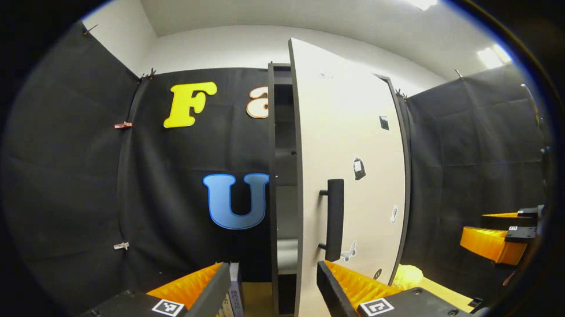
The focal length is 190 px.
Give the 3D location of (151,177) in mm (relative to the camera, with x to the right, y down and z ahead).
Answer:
(-671, 94, 769)

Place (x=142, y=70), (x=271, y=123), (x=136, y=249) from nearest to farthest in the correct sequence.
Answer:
(x=271, y=123)
(x=136, y=249)
(x=142, y=70)

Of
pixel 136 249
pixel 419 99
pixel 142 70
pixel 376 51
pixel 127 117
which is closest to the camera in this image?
pixel 136 249

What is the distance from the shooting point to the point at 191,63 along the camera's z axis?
3.117 ft

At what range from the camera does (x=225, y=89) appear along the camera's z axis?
3.143 feet

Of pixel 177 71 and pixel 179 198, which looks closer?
pixel 179 198

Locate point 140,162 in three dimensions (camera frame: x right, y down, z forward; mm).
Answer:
(-742, 3, 760)

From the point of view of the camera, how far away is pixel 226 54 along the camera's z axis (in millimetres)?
1011

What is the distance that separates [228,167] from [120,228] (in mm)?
717

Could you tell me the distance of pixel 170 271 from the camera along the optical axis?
2.304 ft

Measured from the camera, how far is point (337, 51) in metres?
1.145

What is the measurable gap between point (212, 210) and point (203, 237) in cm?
17.0

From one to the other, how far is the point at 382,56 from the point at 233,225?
185.2 cm

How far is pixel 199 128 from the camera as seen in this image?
881 mm

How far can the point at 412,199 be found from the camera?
94.0 centimetres

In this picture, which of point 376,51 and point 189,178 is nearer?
point 189,178

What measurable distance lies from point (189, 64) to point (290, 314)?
1528 mm

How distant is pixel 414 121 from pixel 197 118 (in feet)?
4.480

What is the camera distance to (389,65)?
1.202 metres

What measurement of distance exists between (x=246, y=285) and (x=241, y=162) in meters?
0.716

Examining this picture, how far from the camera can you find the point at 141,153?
76.9 centimetres

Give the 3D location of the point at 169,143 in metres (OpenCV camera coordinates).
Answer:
(-0.581, -0.102, 0.830)

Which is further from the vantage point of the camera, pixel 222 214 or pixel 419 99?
pixel 419 99
